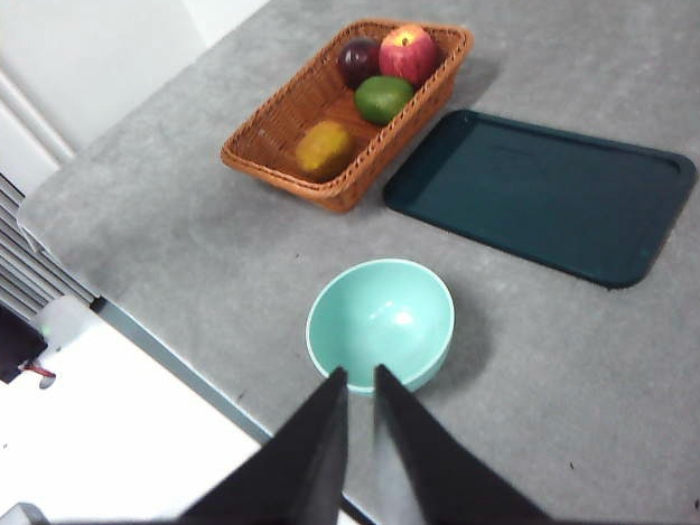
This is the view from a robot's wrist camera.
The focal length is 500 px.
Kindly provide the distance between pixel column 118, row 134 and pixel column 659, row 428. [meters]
0.809 m
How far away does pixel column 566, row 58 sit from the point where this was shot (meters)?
0.613 m
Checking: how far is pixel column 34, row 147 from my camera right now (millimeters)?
1372 mm
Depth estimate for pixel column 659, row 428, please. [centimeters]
34.6 cm
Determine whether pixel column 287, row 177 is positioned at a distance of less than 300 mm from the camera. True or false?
False
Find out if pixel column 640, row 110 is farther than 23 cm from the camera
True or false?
True
